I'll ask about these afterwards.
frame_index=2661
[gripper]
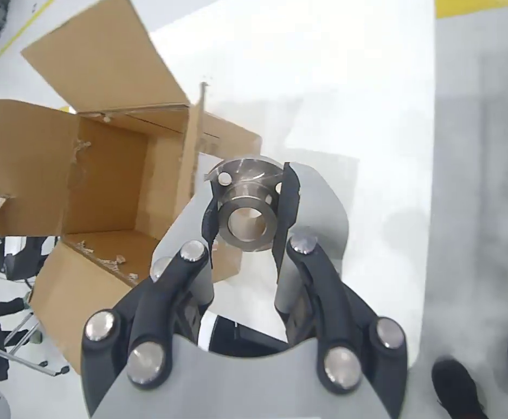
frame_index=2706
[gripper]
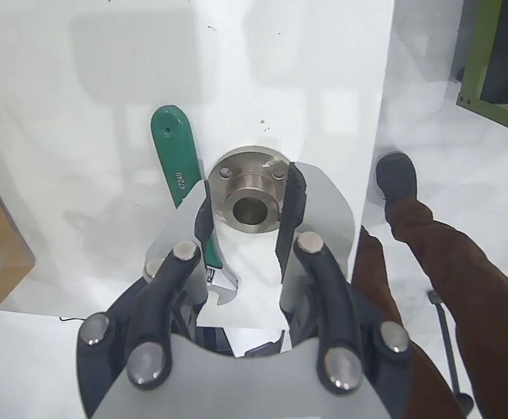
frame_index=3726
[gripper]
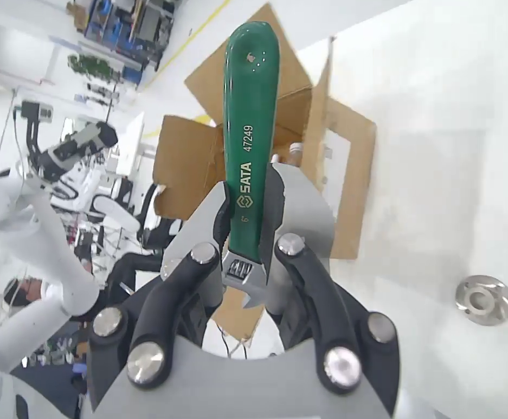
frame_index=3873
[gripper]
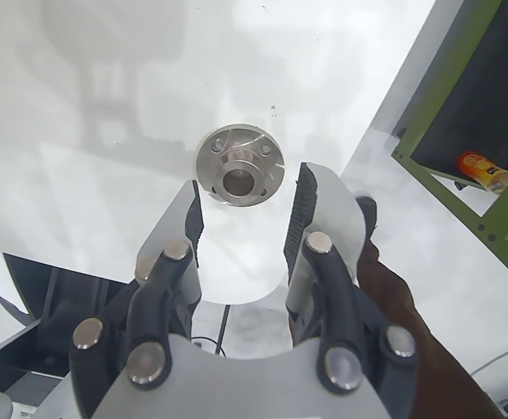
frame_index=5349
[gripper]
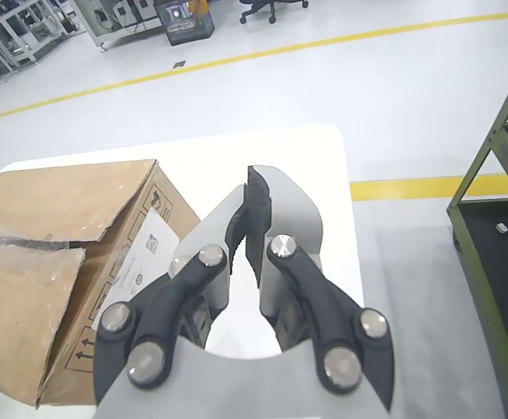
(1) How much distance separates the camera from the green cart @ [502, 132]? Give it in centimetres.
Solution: 56.5 cm
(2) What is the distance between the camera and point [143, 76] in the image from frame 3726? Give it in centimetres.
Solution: 574.9 cm
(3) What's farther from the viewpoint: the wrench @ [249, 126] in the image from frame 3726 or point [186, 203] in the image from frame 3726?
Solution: Point [186, 203] in the image from frame 3726
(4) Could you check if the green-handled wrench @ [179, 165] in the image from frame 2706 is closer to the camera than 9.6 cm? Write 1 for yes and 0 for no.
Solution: 0
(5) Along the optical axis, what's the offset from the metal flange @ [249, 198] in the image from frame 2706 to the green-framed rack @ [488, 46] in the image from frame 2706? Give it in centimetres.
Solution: 34.7 cm
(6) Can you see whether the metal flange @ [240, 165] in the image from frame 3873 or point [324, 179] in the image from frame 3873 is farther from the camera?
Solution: The metal flange @ [240, 165] in the image from frame 3873
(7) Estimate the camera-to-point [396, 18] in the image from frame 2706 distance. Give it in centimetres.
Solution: 57.9 cm
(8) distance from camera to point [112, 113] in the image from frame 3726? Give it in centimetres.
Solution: 614.5 cm
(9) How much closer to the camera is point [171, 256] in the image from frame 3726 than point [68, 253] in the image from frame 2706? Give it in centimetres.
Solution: 12.3 cm
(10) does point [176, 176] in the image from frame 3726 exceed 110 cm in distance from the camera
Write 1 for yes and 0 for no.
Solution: 0
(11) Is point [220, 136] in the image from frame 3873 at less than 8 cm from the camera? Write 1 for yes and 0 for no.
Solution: 0
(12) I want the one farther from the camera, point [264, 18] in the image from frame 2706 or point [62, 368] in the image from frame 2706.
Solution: Point [62, 368] in the image from frame 2706
